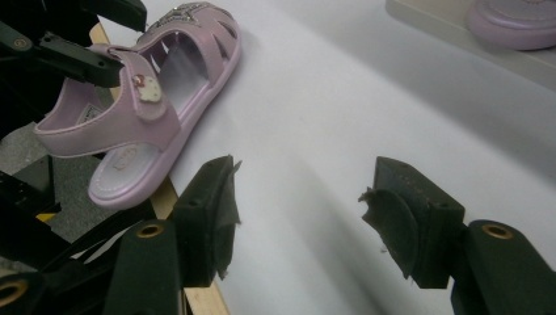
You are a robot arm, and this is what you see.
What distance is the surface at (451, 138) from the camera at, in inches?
5.9 inches
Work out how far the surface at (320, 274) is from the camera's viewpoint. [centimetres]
12.9 centimetres
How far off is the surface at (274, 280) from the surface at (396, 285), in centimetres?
5.3 centimetres
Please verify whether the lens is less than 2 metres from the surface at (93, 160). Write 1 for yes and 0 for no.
1
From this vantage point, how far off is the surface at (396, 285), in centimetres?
11.9 centimetres
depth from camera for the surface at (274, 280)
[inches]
5.2 inches
